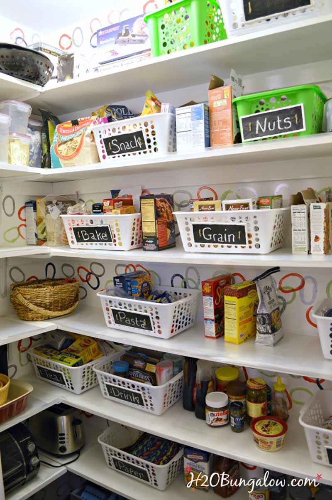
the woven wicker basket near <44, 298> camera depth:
6.6 ft
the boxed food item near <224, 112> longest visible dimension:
0.7 ft
